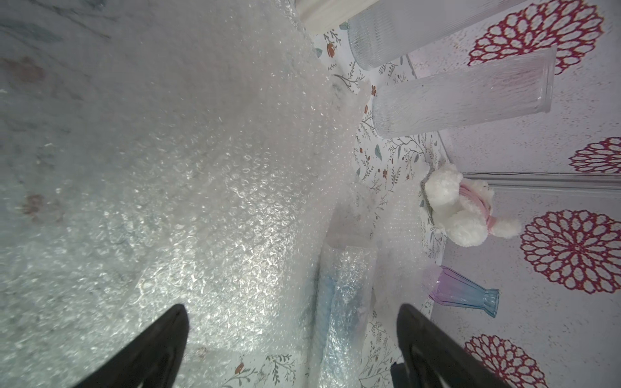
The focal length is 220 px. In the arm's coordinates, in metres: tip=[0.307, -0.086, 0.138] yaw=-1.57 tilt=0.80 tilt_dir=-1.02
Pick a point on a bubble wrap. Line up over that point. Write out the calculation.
Bubble wrap: pixel (178, 140)
Where the gripper would land: (199, 244)
Offset right in the image ~ -0.014 m
Offset up in the image ~ 0.083 m
Image right, in the arm's axes = (cos(yaw), sin(yaw)) = (cos(-1.57), sin(-1.57)) = (0.001, -1.000)
Image up, in the arm's axes = (-sin(yaw), cos(yaw)) = (1.000, 0.001)
Move = offset right * image right + offset up * image up = -0.014 * (0.001, -1.000) + 0.083 * (1.000, 0.001) = (0.083, 0.014) m
Goal = tip + move = (0.307, -0.086) + (0.083, 0.014) = (0.390, -0.072) m
Length of the move = sqrt(0.083**2 + 0.014**2) = 0.084 m
Lined up before the move (within 0.02 m)? 0.084 >= 0.02, so no
